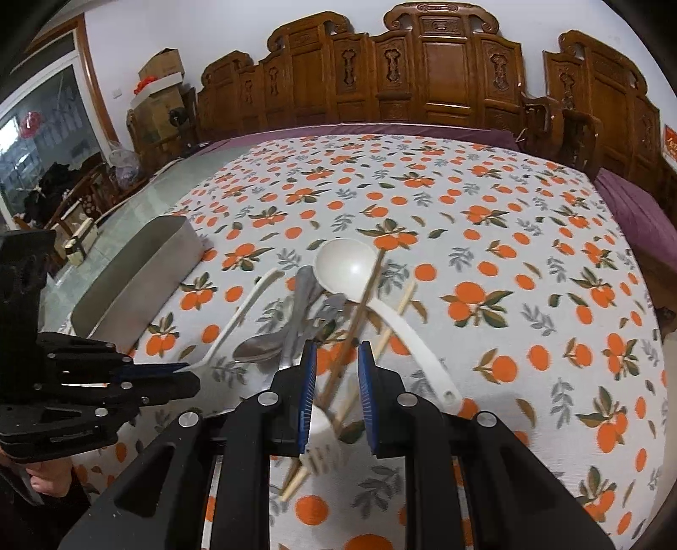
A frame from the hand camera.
Depth estimate for the grey metal box at 140,279, please. Roughly is fine.
The grey metal box at 140,279 sits about 23 centimetres away.

What margin of depth does the white ladle at 345,264 have over the metal spoon at 258,348? Roughly is fine.
4 centimetres farther.

How far back from the lens is the tablecloth at 528,236? Roughly is fine.
Approximately 23 centimetres.

